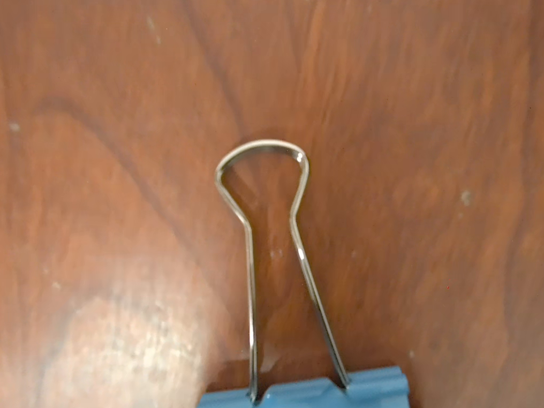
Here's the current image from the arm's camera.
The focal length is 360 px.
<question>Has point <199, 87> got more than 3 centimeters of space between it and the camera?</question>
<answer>yes</answer>
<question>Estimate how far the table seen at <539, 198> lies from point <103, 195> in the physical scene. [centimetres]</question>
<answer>9.4</answer>
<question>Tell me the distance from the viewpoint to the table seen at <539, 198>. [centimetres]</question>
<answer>7.2</answer>
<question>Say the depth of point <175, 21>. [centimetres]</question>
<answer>7.3</answer>
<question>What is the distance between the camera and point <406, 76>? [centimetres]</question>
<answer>7.0</answer>
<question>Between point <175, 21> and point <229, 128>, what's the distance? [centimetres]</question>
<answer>2.0</answer>
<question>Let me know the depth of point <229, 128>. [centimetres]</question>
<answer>7.6</answer>
